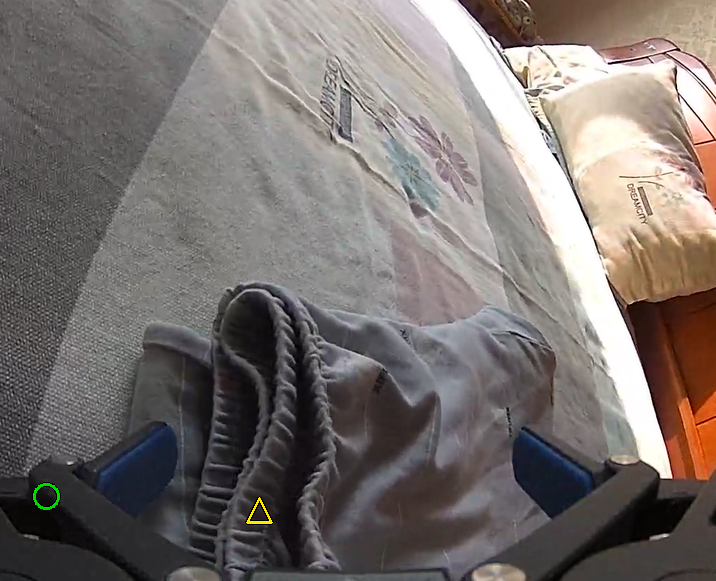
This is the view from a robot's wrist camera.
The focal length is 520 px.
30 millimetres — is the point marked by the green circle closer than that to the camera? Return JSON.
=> {"answer": false}
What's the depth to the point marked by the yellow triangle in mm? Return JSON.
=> {"answer_mm": 136}
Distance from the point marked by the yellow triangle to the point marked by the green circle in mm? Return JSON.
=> {"answer_mm": 71}
